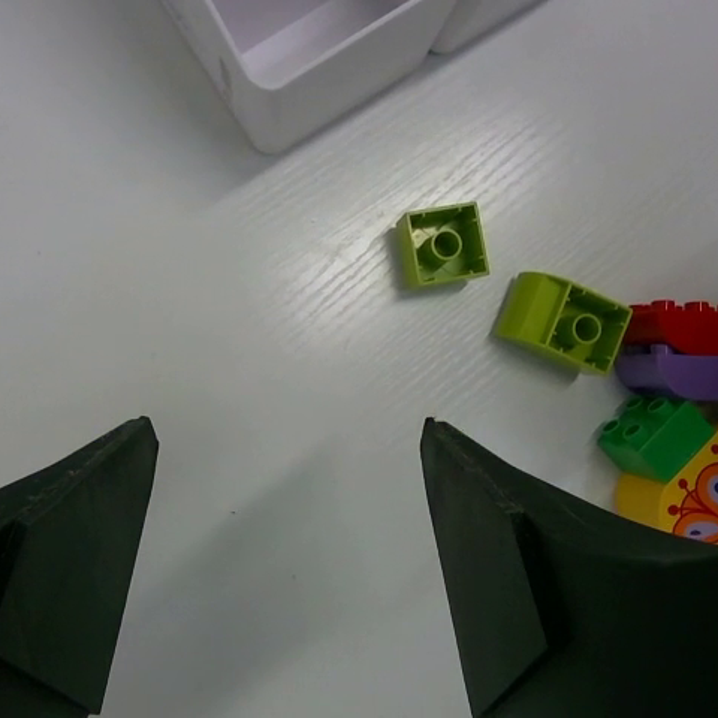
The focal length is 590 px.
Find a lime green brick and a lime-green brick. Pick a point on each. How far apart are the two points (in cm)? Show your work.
Lime green brick: at (442, 238), depth ≈ 25.4 cm
Lime-green brick: at (551, 314), depth ≈ 25.2 cm
Gap across the image ≈ 5.7 cm
Depth gap = 25.4 - 25.2 = 0.2 cm
Total distance = sqrt(gap across the image^2 + depth gap^2) = sqrt(5.7^2 + 0.2^2) = 5.7 cm
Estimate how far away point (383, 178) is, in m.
0.267
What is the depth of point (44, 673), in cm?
8.9
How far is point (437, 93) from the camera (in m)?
0.270
